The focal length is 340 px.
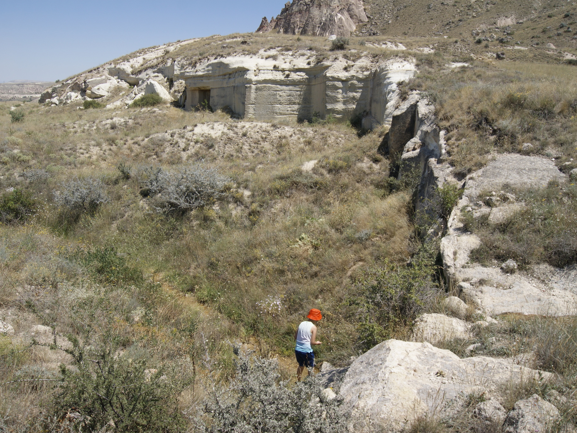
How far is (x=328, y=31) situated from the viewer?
40.0 meters

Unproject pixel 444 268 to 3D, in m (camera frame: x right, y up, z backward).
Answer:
(2.41, -0.81, -5.12)

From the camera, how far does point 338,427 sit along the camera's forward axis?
2357 millimetres

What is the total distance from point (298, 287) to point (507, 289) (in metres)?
3.42

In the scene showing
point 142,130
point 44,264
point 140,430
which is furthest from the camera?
point 142,130

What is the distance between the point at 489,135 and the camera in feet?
26.4

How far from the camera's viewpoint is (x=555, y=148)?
706cm

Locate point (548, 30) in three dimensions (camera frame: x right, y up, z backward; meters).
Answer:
(22.82, 16.30, -28.80)

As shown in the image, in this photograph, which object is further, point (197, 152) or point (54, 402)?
point (197, 152)

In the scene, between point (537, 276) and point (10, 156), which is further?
point (10, 156)

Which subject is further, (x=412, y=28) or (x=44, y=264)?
(x=412, y=28)

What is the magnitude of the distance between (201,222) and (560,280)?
26.5 feet

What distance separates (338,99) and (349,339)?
15751 mm

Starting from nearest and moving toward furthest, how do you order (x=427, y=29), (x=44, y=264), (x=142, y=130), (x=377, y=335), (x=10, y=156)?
1. (x=377, y=335)
2. (x=44, y=264)
3. (x=10, y=156)
4. (x=142, y=130)
5. (x=427, y=29)

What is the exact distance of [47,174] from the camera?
12040 millimetres

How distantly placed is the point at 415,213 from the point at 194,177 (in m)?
6.44

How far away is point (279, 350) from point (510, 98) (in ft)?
27.6

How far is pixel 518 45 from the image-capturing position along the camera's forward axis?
2668 centimetres

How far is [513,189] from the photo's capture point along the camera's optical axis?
6145mm

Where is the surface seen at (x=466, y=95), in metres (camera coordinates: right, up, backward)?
(5.15, 3.49, -9.56)

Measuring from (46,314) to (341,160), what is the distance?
890cm

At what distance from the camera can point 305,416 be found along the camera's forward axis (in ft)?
7.90

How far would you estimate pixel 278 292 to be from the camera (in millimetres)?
6528
